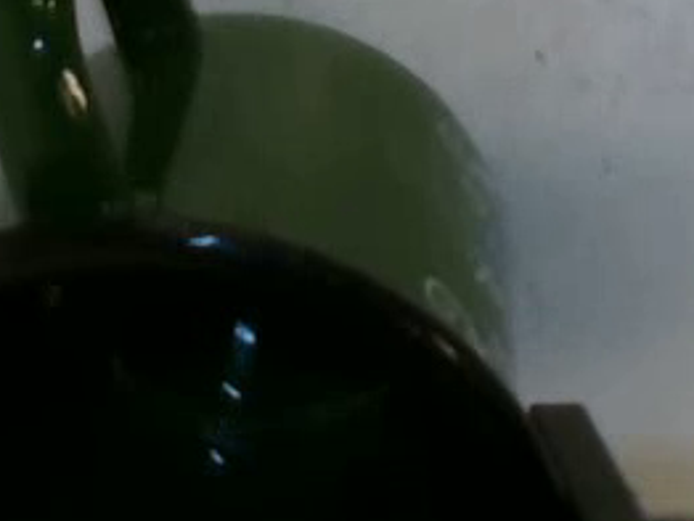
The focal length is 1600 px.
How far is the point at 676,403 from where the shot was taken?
26.7cm

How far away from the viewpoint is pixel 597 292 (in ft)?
0.88

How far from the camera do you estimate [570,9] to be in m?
0.27

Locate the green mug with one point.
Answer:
[297,157]

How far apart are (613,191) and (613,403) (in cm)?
3.5

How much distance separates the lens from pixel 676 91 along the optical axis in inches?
10.35

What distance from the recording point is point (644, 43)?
263 millimetres

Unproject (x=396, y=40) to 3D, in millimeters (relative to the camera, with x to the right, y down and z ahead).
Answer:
(8, -37, 270)

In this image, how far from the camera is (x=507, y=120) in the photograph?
0.27 metres

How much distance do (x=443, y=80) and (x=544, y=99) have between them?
17 mm

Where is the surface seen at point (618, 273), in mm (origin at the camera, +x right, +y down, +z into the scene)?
(44, 2, 267)

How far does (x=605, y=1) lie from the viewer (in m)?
0.26

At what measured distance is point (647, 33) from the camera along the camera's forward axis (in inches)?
10.35
